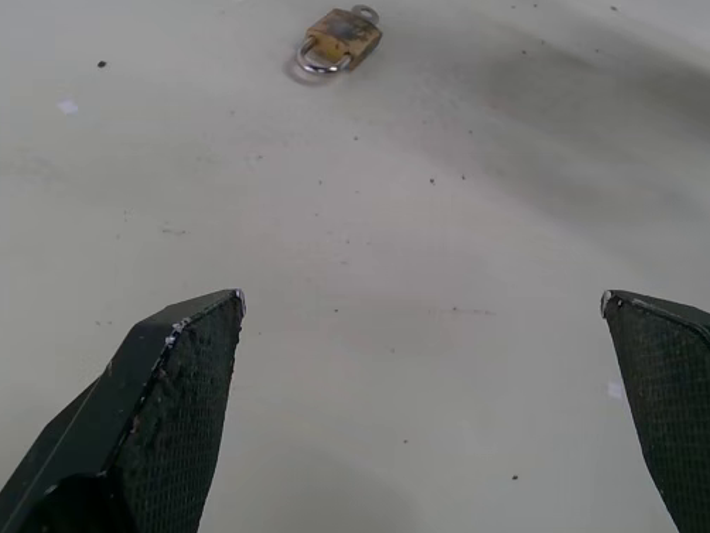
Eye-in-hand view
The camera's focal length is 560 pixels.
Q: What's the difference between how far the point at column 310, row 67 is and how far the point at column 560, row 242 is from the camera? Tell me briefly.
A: Around 2.9 centimeters, I think.
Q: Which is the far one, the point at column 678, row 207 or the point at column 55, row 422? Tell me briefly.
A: The point at column 678, row 207, by depth.
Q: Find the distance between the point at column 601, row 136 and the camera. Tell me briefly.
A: The point at column 601, row 136 sits about 22.6 centimeters away.
